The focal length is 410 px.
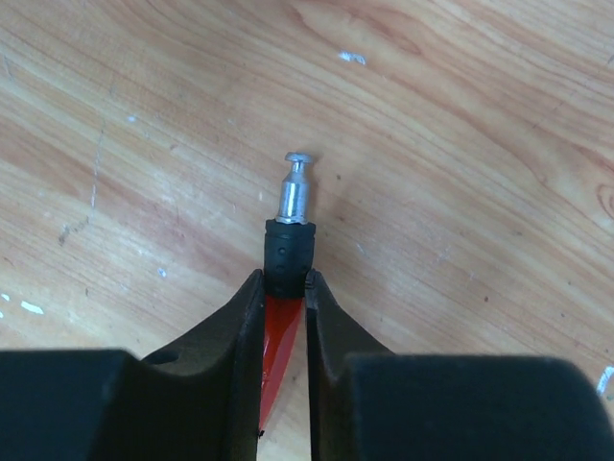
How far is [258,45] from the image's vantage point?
0.14 m

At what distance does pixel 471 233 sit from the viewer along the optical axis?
15.0 centimetres

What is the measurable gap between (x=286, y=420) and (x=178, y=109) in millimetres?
125

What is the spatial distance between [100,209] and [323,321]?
0.332ft

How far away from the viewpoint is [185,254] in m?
0.15

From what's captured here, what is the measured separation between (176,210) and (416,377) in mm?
132

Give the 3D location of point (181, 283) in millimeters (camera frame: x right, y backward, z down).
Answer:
(-47, -155, 20)

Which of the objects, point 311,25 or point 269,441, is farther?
point 269,441

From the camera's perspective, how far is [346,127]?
0.14 m

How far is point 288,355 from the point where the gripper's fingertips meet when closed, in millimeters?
27

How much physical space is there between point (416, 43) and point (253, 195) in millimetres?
77

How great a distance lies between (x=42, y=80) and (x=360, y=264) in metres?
0.13

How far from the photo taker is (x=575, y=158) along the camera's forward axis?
14.4cm

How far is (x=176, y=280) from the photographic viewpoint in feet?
0.51

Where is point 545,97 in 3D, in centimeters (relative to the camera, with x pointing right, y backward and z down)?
(8.2, -14.1, -4.6)

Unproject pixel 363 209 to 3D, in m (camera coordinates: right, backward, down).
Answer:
(0.020, -0.149, -0.007)

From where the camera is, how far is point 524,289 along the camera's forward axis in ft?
0.50

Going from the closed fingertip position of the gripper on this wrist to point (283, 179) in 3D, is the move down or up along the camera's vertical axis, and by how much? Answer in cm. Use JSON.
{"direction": "up", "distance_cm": 3.7}

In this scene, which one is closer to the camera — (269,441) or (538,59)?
(538,59)

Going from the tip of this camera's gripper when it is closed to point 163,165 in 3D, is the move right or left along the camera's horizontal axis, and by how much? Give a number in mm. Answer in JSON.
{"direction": "left", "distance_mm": 45}

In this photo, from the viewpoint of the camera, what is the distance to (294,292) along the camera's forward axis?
0.14 m

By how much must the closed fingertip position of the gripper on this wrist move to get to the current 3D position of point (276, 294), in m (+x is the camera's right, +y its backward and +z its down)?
(-0.004, 0.009, 0.003)

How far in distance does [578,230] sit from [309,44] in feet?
0.38

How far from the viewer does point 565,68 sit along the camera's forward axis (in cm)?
14.0
